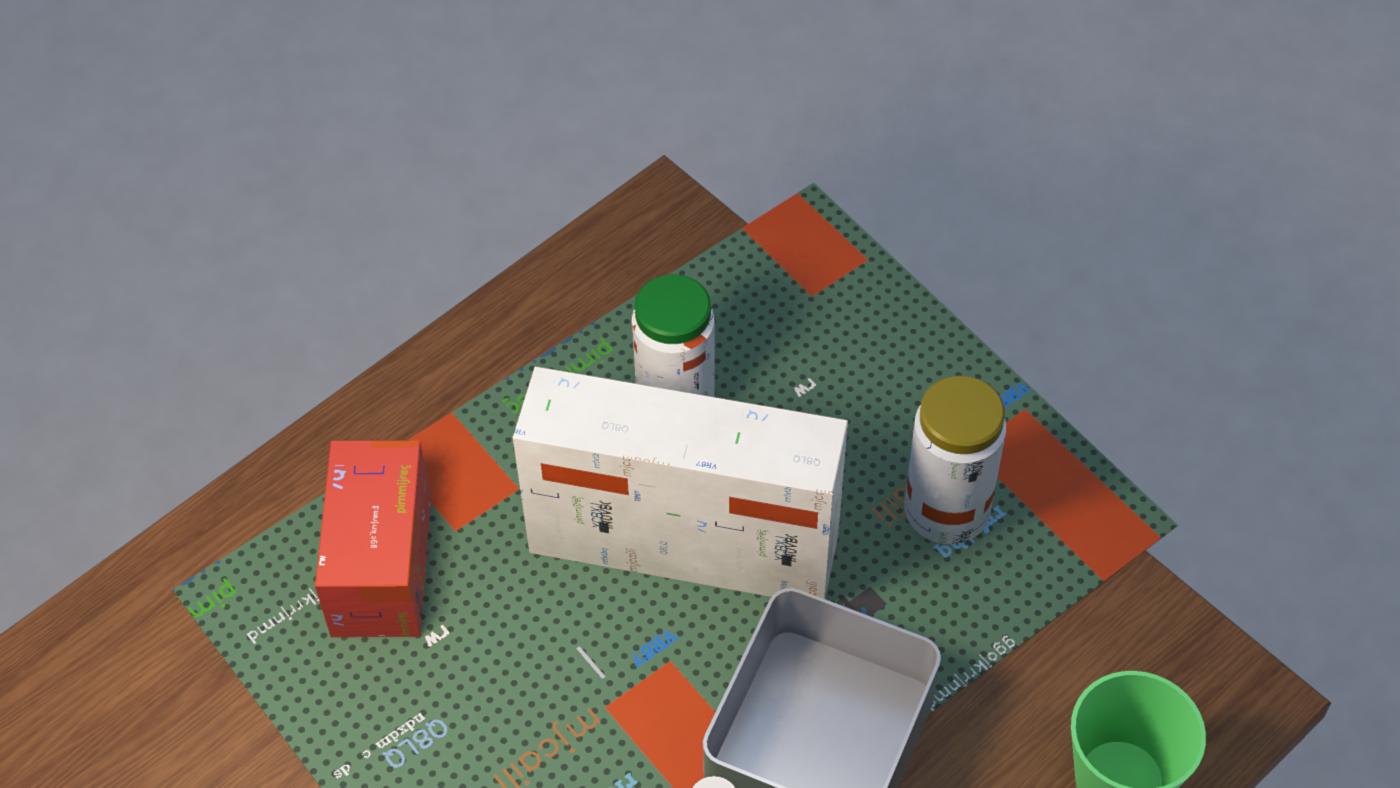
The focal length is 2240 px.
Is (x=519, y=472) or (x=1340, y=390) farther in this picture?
(x=1340, y=390)

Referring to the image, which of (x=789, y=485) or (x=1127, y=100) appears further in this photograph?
(x=1127, y=100)

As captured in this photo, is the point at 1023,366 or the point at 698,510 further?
the point at 1023,366

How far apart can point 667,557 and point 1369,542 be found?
1253 millimetres

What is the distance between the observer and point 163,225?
2868 millimetres

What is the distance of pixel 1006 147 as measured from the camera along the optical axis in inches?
115.28

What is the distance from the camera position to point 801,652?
5.296ft

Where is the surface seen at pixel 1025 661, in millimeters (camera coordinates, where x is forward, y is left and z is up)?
(1613, -235, -193)

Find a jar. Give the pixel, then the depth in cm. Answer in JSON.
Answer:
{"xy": [955, 459], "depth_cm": 156.6}

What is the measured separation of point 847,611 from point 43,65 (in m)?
1.863

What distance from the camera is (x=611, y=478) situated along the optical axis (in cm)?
155.1

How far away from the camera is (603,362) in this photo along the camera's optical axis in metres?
1.762

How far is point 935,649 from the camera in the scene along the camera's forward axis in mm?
1546

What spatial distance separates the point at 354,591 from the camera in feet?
5.151

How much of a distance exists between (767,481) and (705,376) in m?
0.186

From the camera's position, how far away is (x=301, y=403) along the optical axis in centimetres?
271.2

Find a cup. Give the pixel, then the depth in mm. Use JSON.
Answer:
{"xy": [1135, 733], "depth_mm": 1562}

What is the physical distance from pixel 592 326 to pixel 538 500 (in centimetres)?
22.7

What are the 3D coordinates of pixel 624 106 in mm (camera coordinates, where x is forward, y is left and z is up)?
(2974, 100, 382)
